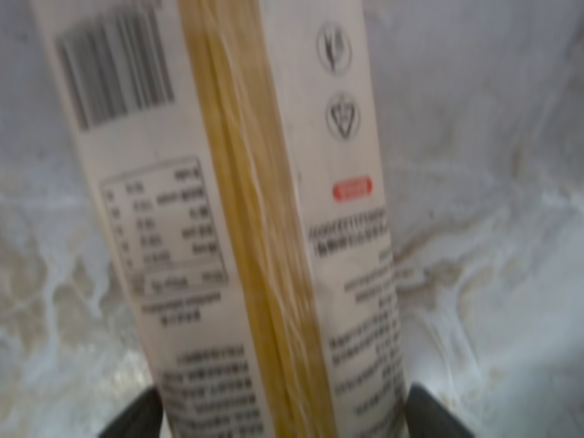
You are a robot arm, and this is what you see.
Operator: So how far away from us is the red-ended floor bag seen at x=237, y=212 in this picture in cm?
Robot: 6.8 cm
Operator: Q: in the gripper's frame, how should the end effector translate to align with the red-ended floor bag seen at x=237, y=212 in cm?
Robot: Left 1.0 cm, up 6.3 cm
